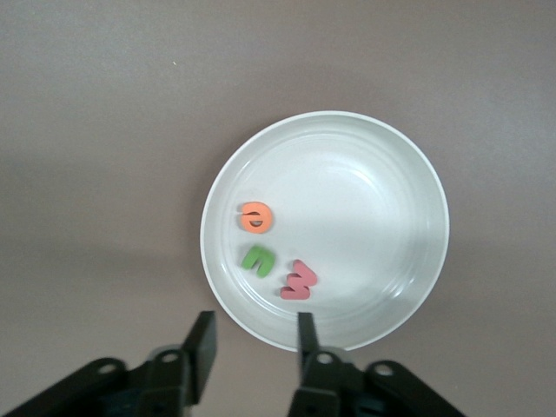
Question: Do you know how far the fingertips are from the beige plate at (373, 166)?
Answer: about 6.6 in

